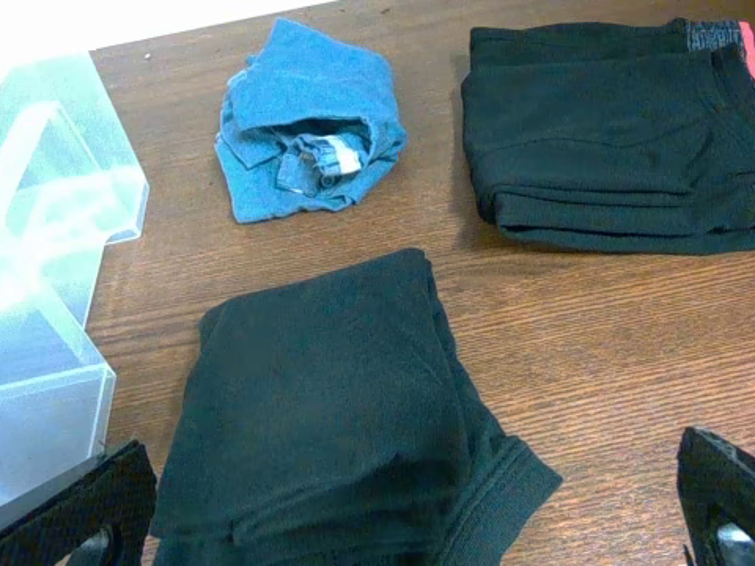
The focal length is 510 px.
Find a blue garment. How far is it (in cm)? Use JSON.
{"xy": [312, 135], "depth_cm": 31.1}
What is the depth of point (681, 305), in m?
0.252
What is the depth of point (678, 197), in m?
0.268
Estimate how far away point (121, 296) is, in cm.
29.7
